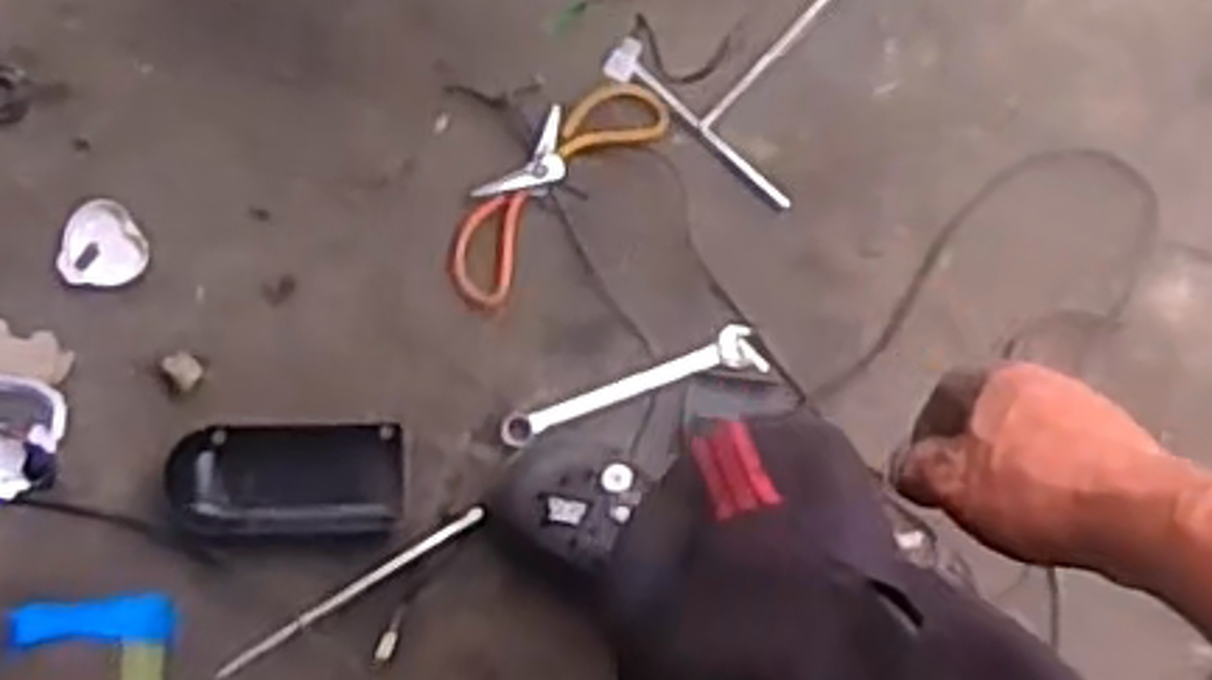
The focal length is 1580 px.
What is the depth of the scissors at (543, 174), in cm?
138.8
